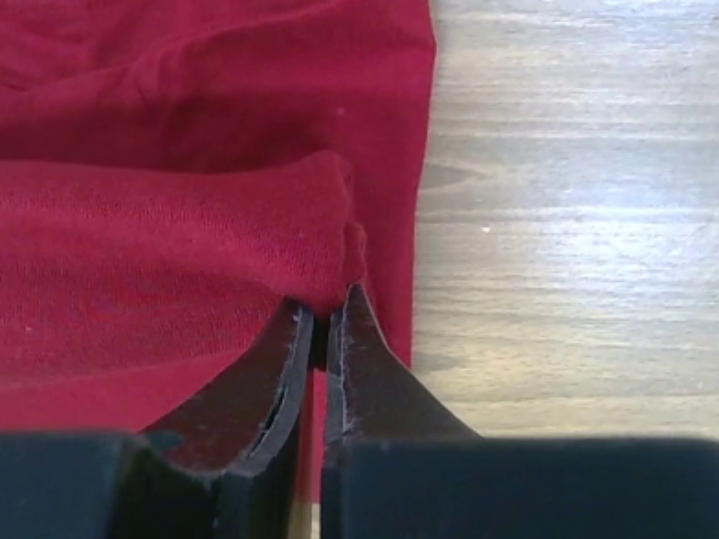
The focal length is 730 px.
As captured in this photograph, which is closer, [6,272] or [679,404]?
[6,272]

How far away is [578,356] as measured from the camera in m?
0.264

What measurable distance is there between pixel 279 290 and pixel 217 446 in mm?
81

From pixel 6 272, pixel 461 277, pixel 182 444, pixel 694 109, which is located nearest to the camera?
pixel 182 444

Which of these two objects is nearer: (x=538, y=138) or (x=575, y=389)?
(x=538, y=138)

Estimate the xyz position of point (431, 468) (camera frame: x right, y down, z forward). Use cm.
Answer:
(0.3, 0.9, 3.4)

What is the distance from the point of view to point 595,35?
21.7 cm

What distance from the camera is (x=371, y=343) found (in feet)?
0.363

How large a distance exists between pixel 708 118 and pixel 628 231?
0.144 ft

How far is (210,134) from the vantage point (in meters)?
0.231

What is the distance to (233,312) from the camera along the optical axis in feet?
0.530

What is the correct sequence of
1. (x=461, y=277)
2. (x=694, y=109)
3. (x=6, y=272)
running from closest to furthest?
(x=6, y=272) < (x=694, y=109) < (x=461, y=277)

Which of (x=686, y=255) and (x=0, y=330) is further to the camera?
(x=686, y=255)

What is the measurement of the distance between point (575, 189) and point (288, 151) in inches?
3.72

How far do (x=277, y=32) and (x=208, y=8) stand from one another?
2.5 centimetres

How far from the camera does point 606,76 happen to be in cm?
22.2

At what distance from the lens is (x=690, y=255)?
24.3 cm

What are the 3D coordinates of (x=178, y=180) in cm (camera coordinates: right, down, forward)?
(-4.3, -2.1, 16.9)

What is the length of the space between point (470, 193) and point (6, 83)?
16.1 centimetres

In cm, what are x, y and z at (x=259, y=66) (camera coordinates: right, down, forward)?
(-3.1, -6.3, 22.2)

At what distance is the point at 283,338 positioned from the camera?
114 mm

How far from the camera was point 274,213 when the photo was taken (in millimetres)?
157

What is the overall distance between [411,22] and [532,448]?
197mm
